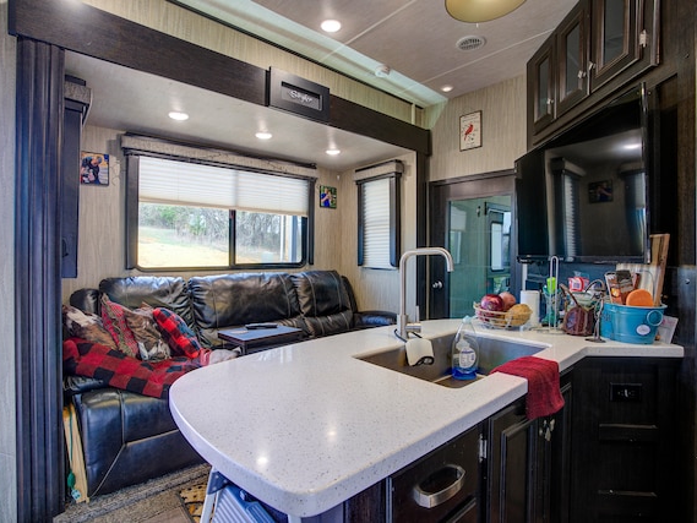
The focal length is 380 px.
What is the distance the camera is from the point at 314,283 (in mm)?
4002

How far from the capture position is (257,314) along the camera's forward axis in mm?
3442

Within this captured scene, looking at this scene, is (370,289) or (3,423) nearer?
(3,423)

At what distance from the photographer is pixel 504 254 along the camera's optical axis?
346 centimetres

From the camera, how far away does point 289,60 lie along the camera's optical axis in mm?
2951

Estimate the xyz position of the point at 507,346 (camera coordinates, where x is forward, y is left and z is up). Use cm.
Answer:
(173, -72, -38)

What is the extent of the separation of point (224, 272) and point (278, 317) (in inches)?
28.6

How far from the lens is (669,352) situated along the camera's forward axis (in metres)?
1.51

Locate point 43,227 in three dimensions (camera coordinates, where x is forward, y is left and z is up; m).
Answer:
(1.69, 1.41, 0.16)

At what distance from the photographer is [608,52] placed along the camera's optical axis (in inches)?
73.1

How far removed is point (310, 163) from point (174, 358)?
2677 mm

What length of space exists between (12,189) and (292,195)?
9.00ft

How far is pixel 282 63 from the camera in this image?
2.90m

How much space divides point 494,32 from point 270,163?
234 cm

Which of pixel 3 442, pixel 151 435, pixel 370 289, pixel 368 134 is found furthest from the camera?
pixel 370 289

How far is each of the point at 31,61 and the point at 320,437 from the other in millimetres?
2166

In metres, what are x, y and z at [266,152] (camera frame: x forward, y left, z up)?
(3.90, 0.86, 1.14)

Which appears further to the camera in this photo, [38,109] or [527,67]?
[527,67]

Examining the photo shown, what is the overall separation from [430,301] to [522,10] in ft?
8.59

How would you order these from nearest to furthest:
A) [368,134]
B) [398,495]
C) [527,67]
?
[398,495] → [527,67] → [368,134]

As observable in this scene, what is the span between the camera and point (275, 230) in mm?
4210

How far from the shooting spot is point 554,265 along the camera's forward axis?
2491 mm

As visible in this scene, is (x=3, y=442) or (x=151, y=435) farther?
(x=151, y=435)
